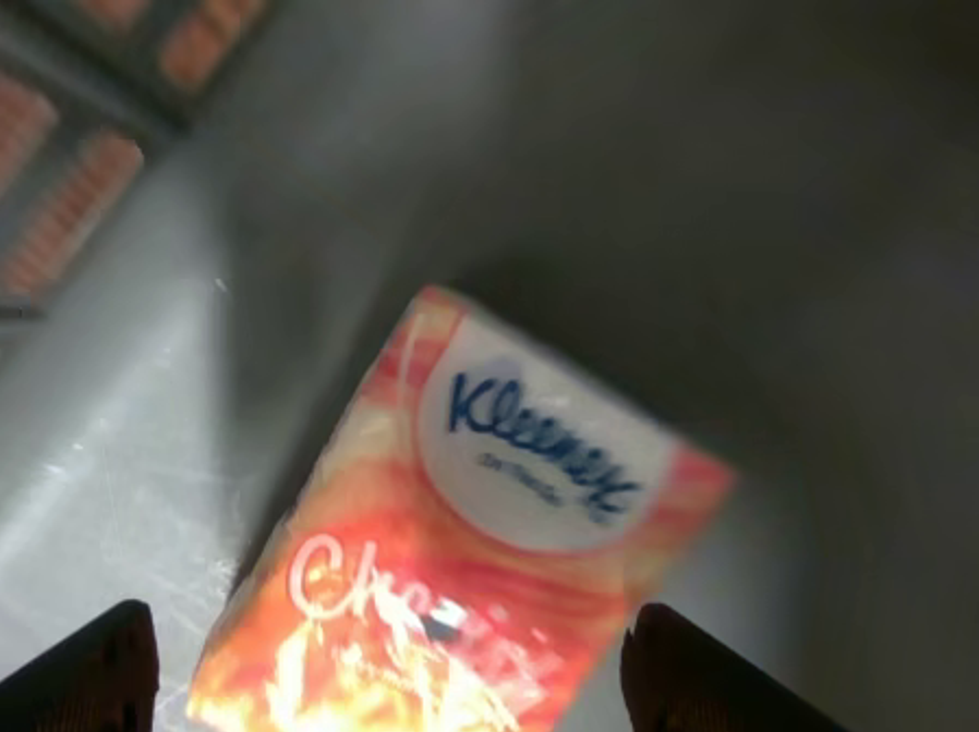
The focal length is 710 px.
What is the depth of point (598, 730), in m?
0.14
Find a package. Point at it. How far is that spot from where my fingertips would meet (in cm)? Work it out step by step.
Where the fingertips would meet: pixel (378, 642), depth ≈ 9.5 cm
Package: pixel (502, 508), depth ≈ 9.9 cm
Ahead = object depth − fingertip depth = 9.9 − 9.5 = 0.4 cm
Right of the fingertips ≈ 1.7 cm
Down from the fingertips ≈ -1.7 cm
Straight-line distance = √(ahead² + right² + down²) = √(0.4² + 1.7² + (-1.7)²) = 2.4 cm
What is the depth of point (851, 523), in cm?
12.9
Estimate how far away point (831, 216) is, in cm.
11.9
